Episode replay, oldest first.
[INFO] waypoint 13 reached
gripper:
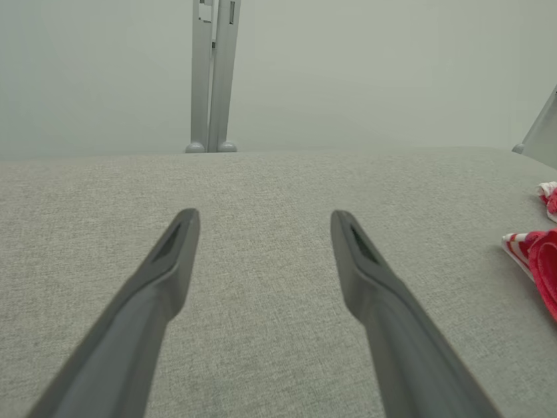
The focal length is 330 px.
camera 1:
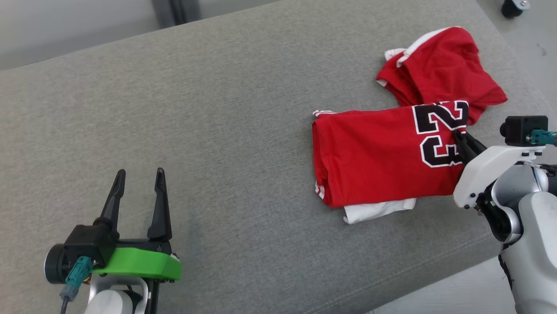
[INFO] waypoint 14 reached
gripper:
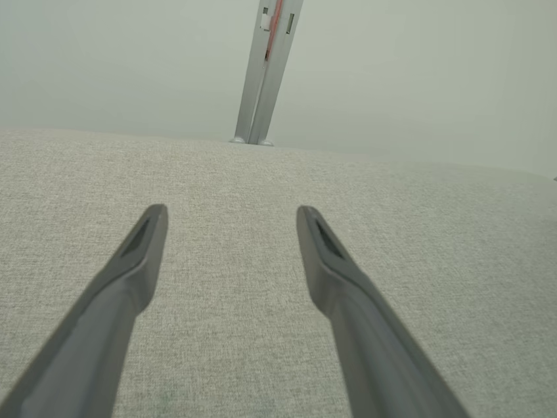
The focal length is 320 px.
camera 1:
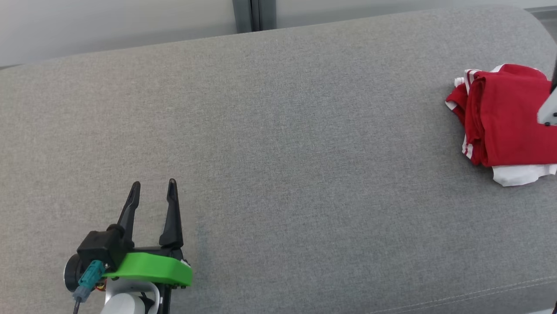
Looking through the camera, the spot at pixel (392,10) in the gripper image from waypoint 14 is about 25.2 inches away.
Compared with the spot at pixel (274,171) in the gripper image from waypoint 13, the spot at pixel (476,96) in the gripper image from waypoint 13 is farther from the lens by 20.6 inches.
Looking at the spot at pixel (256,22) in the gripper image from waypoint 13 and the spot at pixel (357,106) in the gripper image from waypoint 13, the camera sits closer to the spot at pixel (256,22) in the gripper image from waypoint 13.
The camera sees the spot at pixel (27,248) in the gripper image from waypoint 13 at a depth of 7.9 inches.
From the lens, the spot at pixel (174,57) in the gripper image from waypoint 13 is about 21.6 inches away.
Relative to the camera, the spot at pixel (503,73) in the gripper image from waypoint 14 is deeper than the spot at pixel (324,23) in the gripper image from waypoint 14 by 7.2 inches.
